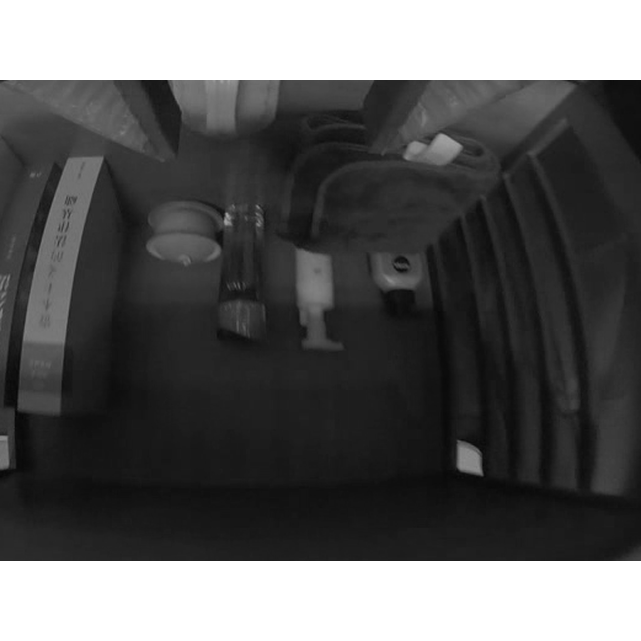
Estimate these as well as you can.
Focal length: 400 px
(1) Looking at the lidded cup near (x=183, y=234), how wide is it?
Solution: about 77 mm
